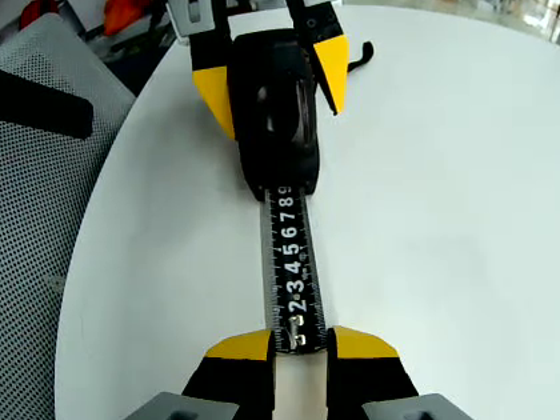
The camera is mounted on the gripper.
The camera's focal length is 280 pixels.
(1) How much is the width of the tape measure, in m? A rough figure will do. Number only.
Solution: 0.02
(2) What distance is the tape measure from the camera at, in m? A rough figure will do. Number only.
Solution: 0.12
